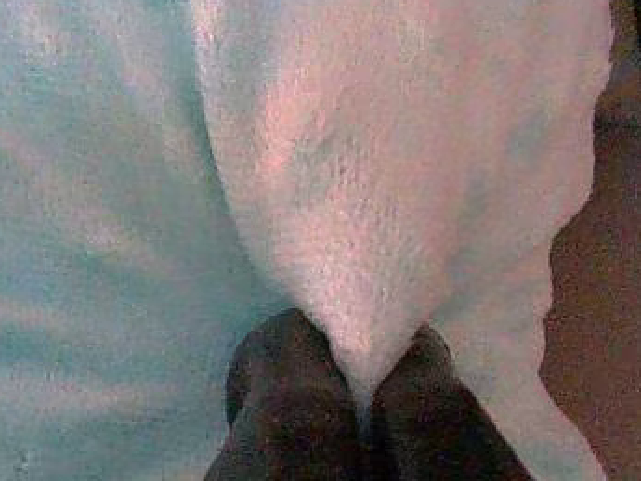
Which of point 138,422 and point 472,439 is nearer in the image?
point 472,439

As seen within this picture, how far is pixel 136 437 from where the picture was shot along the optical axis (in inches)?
3.79

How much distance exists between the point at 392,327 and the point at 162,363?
3.4 cm

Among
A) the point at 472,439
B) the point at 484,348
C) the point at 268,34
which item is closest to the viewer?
the point at 472,439

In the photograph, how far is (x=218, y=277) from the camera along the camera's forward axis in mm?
100

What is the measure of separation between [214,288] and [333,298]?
0.076 feet

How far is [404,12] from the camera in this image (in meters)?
0.097

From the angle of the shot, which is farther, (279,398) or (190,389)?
(190,389)

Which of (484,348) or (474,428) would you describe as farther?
(484,348)

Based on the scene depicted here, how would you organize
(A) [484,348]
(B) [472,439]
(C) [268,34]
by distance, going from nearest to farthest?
(B) [472,439]
(C) [268,34]
(A) [484,348]

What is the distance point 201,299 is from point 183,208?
1.2cm

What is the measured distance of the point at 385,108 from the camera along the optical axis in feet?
0.299

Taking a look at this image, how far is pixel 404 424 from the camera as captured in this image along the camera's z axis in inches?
2.84

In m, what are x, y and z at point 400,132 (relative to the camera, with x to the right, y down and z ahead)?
(0.009, -0.013, 0.091)

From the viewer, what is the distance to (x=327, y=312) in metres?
0.083

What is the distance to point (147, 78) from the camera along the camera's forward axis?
0.315 ft

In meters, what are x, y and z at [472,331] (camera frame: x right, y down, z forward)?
(0.024, 0.014, 0.118)

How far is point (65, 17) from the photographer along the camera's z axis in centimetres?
9.5

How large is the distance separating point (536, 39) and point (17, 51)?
76 millimetres

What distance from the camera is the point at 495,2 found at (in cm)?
10.9

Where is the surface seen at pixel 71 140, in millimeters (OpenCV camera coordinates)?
(-32, -13, 94)

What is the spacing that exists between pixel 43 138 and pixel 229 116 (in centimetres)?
2.4

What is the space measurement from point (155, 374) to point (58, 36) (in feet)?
0.148
